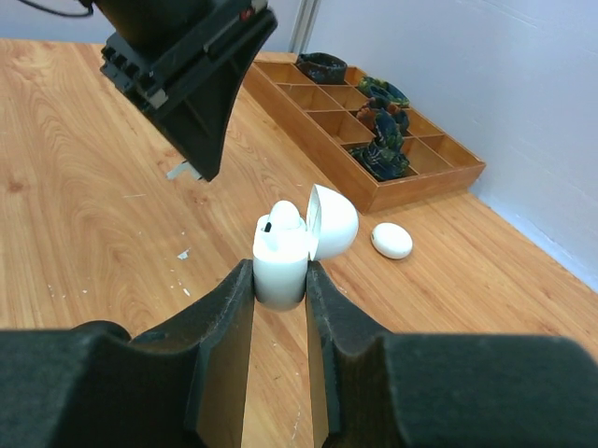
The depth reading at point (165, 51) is 7 inches.
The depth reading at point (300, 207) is 17 inches.
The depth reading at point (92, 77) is 21 inches.
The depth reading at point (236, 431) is 4 inches.
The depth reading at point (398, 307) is 15 inches.
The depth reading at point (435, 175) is 20 inches.
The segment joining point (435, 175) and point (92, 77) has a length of 20 inches.
